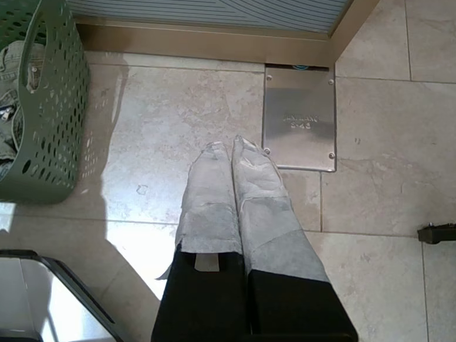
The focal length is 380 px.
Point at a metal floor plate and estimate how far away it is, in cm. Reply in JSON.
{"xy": [299, 119], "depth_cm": 80.1}
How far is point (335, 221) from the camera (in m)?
0.759
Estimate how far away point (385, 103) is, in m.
0.805
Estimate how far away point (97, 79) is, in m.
0.827
